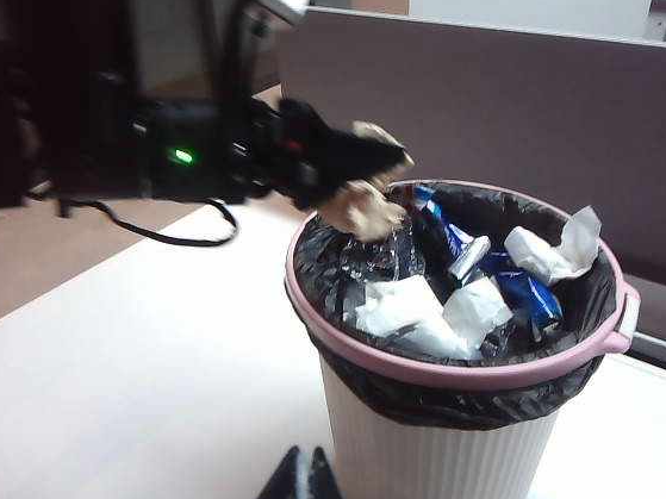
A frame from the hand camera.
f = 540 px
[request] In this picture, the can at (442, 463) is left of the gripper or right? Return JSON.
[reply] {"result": "right"}
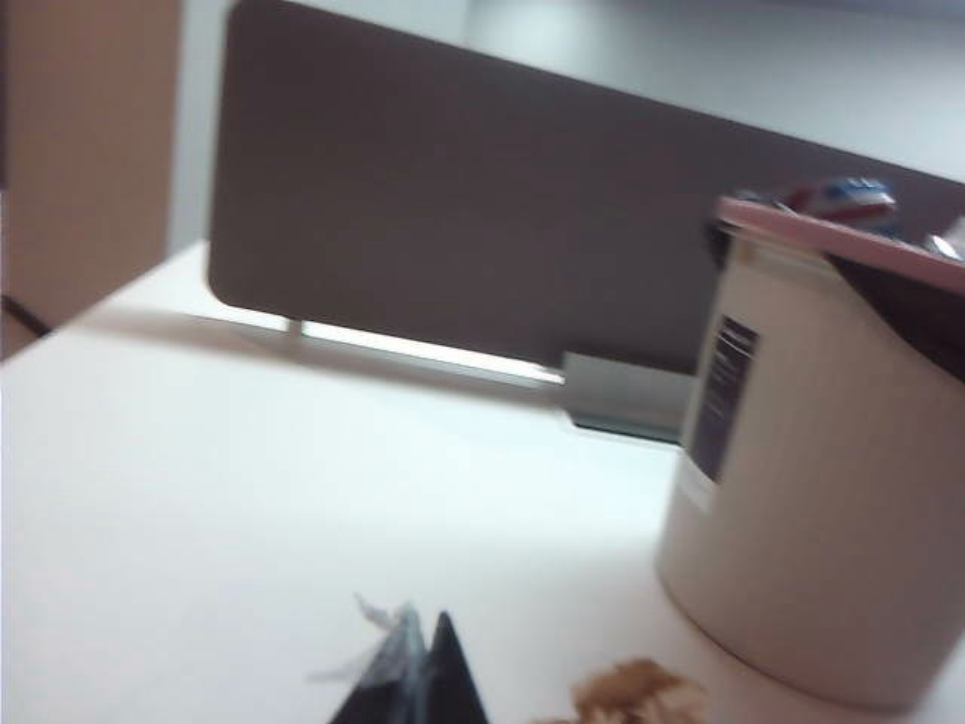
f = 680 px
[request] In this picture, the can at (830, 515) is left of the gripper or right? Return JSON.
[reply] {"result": "right"}
